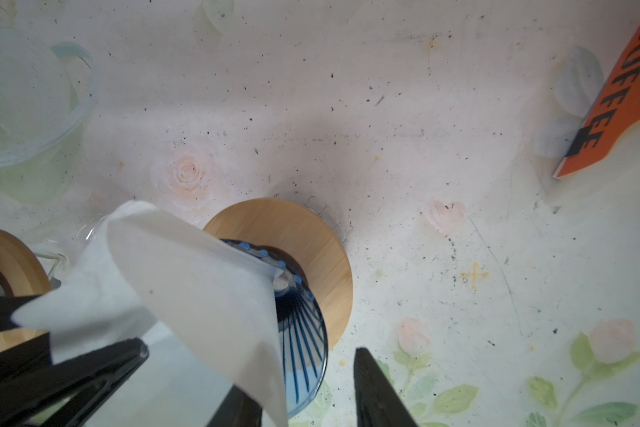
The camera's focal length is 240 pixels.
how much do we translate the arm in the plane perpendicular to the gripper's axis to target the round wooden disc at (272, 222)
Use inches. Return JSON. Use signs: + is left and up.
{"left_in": 0.9, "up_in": 0.6}
